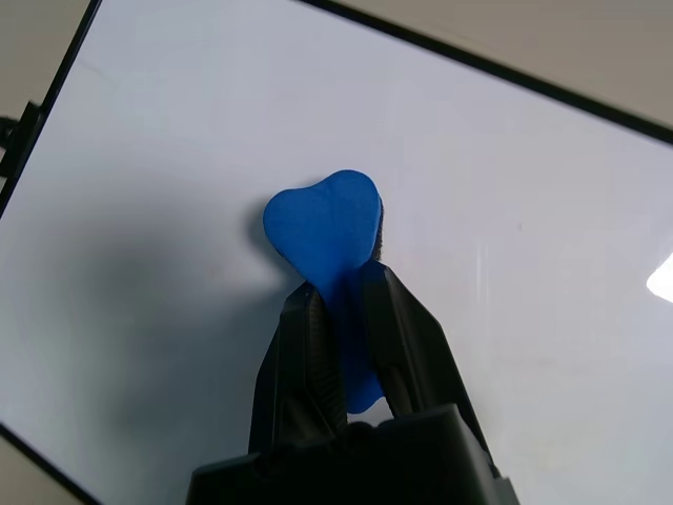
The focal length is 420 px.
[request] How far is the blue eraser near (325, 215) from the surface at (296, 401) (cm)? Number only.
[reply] 6.2
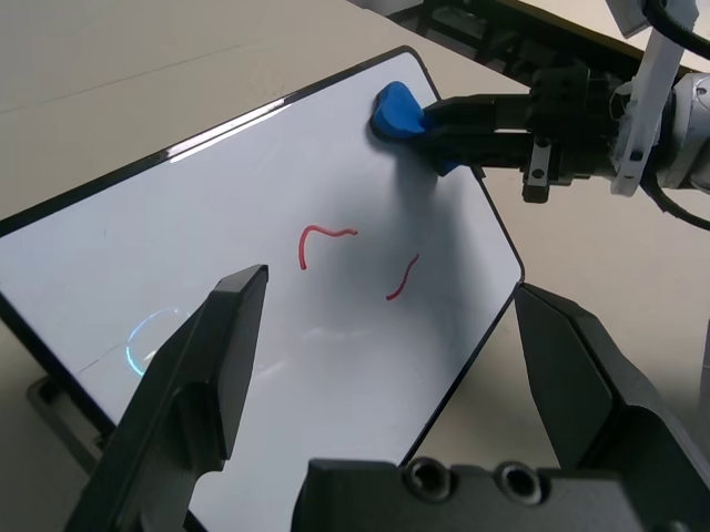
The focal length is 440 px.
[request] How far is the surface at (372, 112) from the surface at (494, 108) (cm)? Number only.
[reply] 8.1
